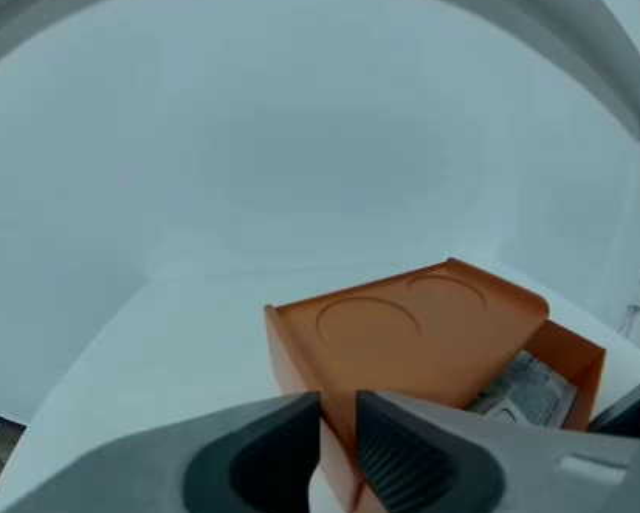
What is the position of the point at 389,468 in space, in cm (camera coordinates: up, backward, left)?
(-8.4, -6.8, -2.6)

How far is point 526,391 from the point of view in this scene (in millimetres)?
133

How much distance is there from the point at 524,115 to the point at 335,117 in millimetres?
413

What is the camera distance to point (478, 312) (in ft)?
0.581

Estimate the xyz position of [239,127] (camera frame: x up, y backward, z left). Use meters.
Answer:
(0.196, -0.334, 0.123)

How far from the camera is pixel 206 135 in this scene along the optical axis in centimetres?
33.0

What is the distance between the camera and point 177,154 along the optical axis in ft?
1.086

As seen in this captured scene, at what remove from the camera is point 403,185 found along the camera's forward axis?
0.399 meters

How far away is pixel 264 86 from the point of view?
1.033 feet

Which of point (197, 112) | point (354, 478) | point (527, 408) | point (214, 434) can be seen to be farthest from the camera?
point (197, 112)

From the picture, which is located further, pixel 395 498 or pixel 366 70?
pixel 366 70

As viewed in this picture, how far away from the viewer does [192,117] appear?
316mm

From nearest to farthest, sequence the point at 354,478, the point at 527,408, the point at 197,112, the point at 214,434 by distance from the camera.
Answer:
the point at 214,434 < the point at 354,478 < the point at 527,408 < the point at 197,112

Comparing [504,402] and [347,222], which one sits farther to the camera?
[347,222]

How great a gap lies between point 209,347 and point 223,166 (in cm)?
26.7

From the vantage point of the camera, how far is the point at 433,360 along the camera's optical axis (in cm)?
13.4

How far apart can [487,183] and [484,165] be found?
0.040 metres

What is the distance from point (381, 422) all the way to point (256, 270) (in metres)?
0.358

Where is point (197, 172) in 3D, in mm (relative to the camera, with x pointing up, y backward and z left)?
(134, -347, 192)

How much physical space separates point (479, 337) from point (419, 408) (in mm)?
109

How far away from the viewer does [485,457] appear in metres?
0.040

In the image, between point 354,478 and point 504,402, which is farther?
point 504,402

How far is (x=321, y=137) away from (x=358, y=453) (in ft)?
1.275
